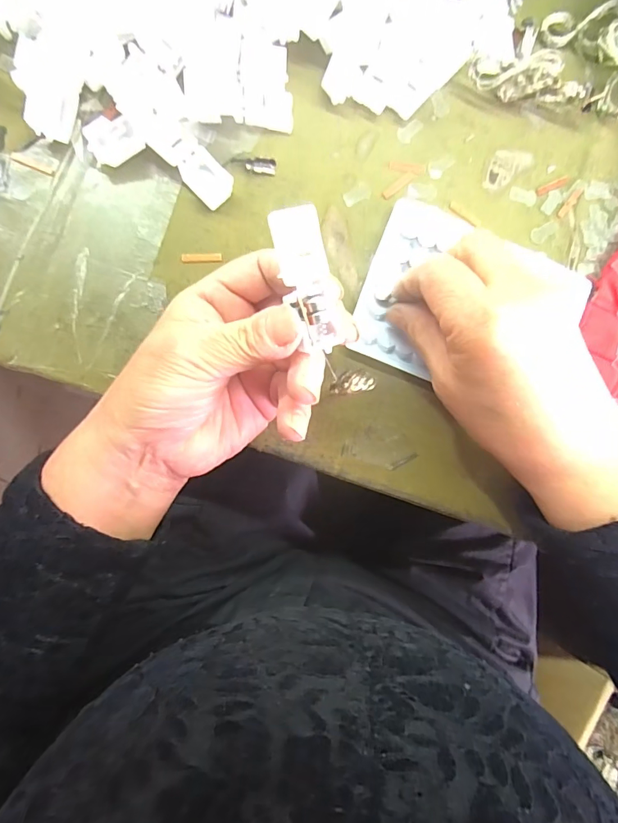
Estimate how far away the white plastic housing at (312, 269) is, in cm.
17.4
